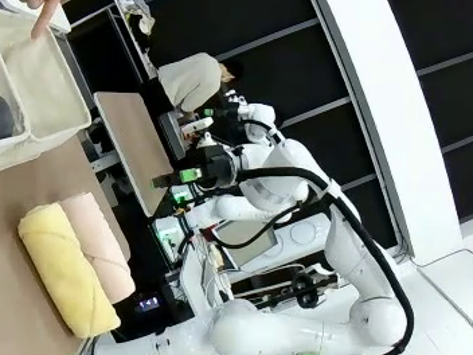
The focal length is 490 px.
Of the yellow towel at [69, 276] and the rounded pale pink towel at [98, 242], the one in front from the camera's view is the yellow towel.
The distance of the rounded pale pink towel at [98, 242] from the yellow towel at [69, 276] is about 168 mm.
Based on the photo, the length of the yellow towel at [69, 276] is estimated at 213 mm.
